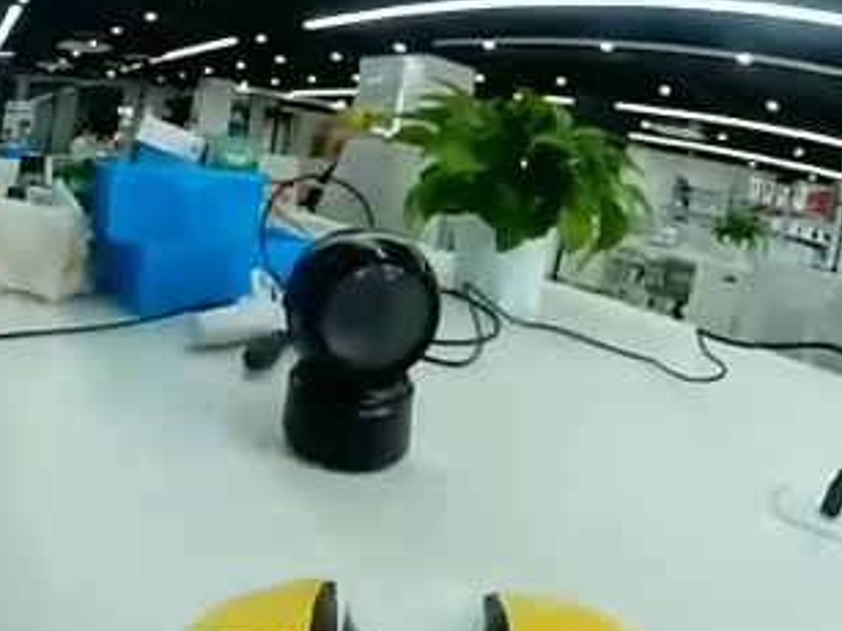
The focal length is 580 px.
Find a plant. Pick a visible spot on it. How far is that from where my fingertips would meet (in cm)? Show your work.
Where the fingertips would meet: pixel (476, 545), depth ≈ 12.8 cm
Plant: pixel (516, 168), depth ≈ 71.6 cm
Ahead = object depth − fingertip depth = 71.6 − 12.8 = 58.8 cm
Right of the fingertips ≈ 10.2 cm
Down from the fingertips ≈ -23.4 cm
Total distance = √(ahead² + right² + down²) = √(58.8² + 10.2² + (-23.4)²) = 64.1 cm
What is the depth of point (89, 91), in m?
5.124
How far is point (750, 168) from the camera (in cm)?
441.6
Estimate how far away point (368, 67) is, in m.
4.604
